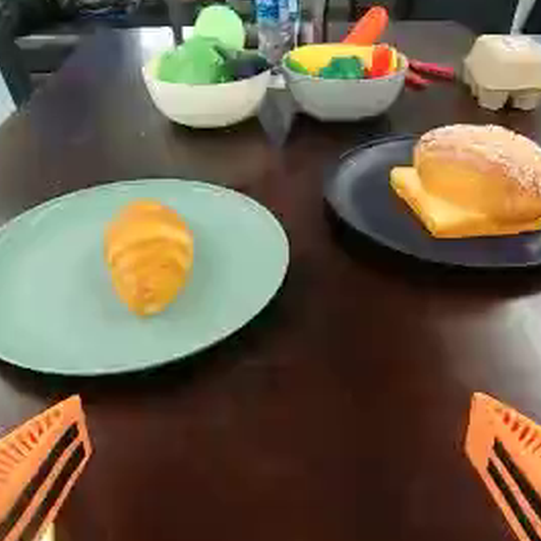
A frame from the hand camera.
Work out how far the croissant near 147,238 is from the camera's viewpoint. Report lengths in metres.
0.358 metres
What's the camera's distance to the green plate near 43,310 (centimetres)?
35.0 centimetres
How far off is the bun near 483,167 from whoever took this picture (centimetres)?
39.4 centimetres
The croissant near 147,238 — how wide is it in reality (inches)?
2.4 inches
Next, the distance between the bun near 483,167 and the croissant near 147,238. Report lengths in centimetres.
27.4 centimetres
